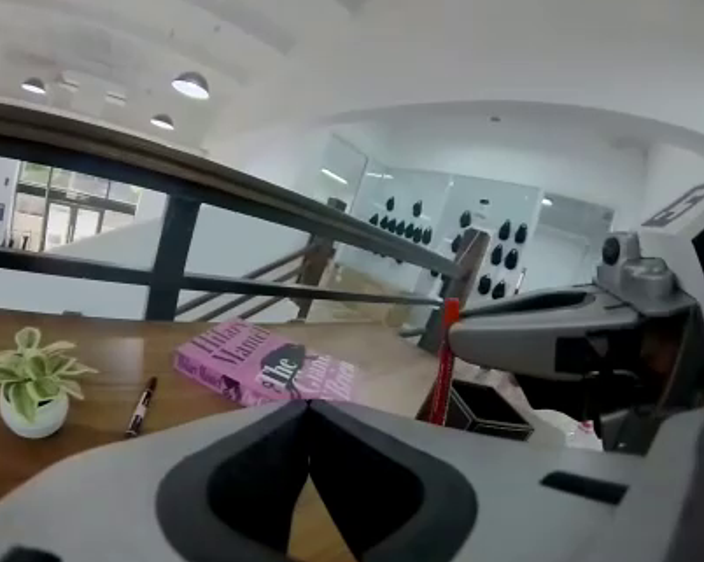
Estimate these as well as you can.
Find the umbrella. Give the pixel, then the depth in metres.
I can't tell, because I don't see any umbrella.
So how far is pixel <347, 76> from the black pen holder at <510, 412>? Round it.
Approximately 3.3 meters.
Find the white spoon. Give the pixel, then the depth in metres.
I can't answer that: there isn't a white spoon in the photo.
Let me check the distance from pixel <239, 270> to pixel <219, 46>. Round it.
I'd say 3.8 meters.
